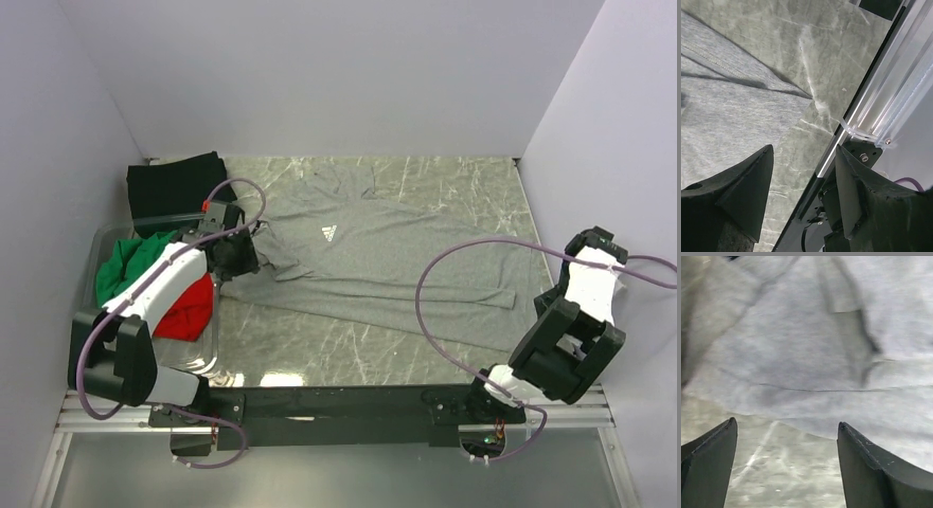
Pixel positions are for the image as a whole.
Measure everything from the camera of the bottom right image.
The grey t-shirt located at 851,349 appears at a camera distance of 22.2 cm.
Measured against the claw, the grey t-shirt located at 851,349 lies right.
